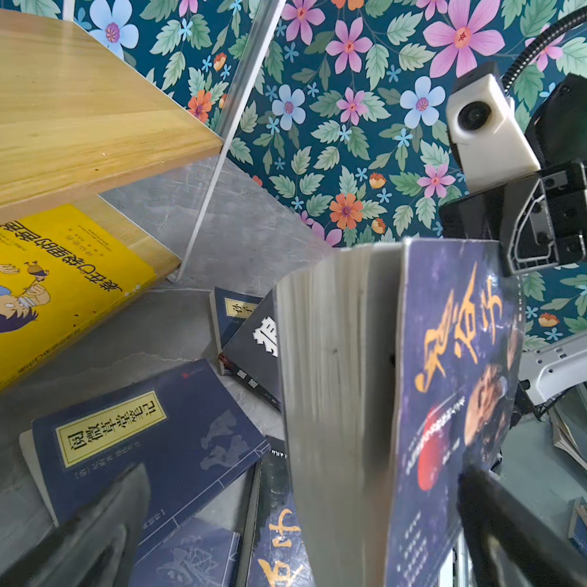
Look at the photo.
**If I pad the canvas so the yellow book at pixel (3, 292) ends up centred, which side needs no padding, left or right?**
right

**Which side of the yellow book at pixel (3, 292) is the inner side, facing the dark book at pixel (251, 351), in the image, right or left?**
right

**Would it be incorrect to say the dark book at pixel (251, 351) sits farther from the lens than the yellow book at pixel (3, 292)?**
no

